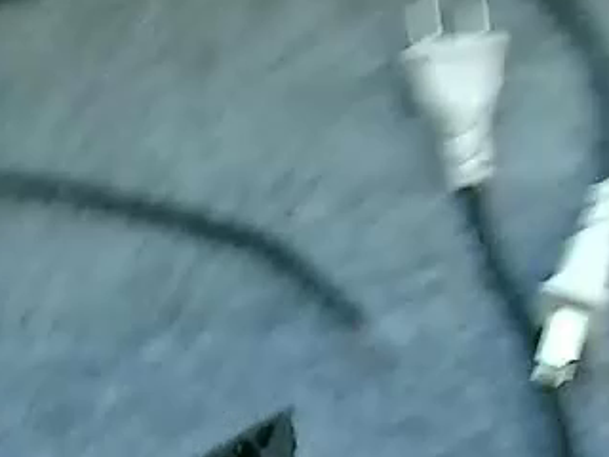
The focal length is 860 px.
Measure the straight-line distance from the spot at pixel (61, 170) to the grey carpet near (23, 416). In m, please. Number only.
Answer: 0.069
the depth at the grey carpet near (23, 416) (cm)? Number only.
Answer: 22.1
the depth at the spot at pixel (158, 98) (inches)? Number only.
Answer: 9.8
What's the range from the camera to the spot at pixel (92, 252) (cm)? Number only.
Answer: 23.5
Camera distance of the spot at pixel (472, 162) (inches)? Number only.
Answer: 8.8
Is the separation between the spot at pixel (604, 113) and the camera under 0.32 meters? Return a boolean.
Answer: true
